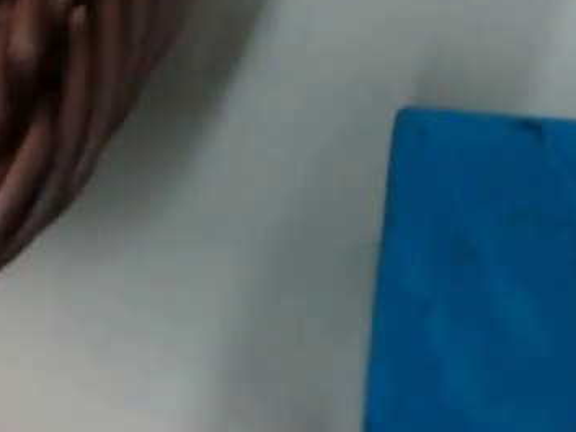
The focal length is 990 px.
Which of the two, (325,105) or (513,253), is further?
(325,105)

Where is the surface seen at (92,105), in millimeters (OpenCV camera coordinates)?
(-22, -13, 117)

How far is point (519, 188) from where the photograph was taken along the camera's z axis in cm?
12.4

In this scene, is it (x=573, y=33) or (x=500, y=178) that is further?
(x=573, y=33)

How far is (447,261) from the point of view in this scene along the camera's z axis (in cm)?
12.0

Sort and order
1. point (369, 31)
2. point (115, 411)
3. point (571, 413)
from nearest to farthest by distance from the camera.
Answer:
point (571, 413)
point (115, 411)
point (369, 31)

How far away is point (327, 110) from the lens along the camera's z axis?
0.604 feet

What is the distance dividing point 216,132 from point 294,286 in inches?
1.28

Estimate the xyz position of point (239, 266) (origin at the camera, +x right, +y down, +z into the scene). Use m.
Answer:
(-0.009, 0.009, 0.175)

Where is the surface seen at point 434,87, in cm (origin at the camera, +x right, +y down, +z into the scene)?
(2.7, -2.4, 18.4)

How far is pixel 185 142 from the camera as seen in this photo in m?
0.184

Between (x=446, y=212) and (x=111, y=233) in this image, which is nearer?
(x=446, y=212)

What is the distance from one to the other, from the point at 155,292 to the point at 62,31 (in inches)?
2.62

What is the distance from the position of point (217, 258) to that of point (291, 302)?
15 mm

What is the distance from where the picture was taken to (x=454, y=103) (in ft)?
0.599

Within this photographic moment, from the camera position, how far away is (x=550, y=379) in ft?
0.377

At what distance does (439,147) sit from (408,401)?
0.034 meters

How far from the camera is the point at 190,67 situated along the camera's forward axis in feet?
0.620

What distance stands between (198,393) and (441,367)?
0.062 metres

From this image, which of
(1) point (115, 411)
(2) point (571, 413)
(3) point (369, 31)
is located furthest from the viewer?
(3) point (369, 31)

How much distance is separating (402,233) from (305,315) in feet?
0.171

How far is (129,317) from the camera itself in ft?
0.568

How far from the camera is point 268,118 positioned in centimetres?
18.4
